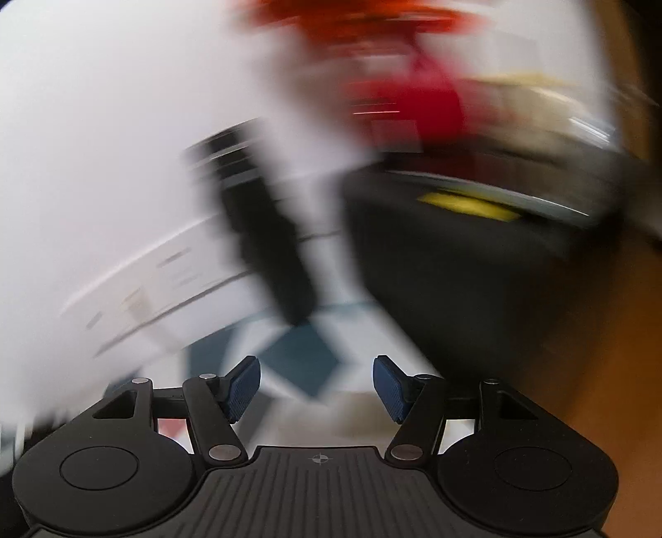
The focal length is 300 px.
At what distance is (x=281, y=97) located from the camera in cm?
35.3

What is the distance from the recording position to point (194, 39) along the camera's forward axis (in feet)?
0.919

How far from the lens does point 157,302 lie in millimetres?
388

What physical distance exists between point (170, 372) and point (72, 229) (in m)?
0.270

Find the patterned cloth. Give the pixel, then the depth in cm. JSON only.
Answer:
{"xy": [302, 356], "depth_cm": 26.3}

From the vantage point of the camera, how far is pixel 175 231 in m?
0.397

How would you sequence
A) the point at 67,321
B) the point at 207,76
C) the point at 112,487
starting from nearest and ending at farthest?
the point at 112,487
the point at 207,76
the point at 67,321

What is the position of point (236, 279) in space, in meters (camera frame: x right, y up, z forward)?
(-0.101, 0.017, 0.392)

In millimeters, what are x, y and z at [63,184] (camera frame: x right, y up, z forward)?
(-344, 147, 308)

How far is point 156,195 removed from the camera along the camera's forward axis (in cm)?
36.4

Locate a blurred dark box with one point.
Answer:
[455,248]

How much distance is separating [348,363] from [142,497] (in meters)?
0.214

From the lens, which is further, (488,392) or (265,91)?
(265,91)

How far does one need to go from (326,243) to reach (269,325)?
14.7cm

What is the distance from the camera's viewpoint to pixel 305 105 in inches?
14.41

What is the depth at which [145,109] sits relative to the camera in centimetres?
30.8

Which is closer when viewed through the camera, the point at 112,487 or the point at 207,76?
the point at 112,487

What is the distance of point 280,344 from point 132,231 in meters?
0.272

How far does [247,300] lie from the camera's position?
347 mm
